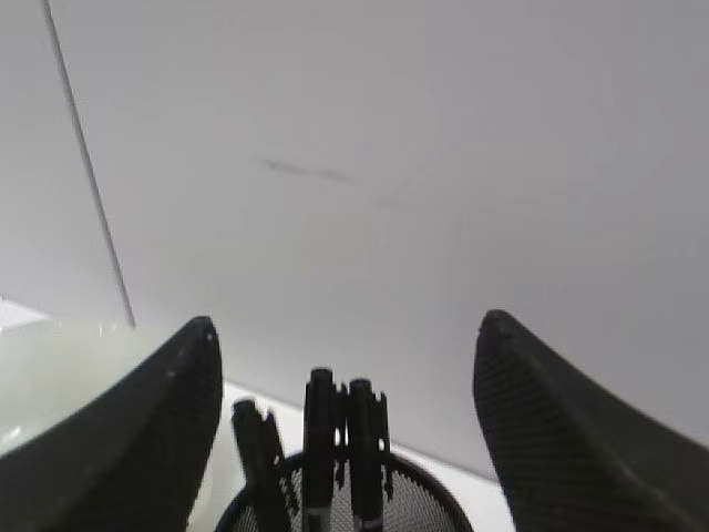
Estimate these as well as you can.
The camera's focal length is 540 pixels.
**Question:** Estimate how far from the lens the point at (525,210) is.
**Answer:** 23 cm.

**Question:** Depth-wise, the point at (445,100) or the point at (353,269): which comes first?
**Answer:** The point at (445,100).

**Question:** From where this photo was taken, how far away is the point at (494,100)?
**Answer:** 21 cm.

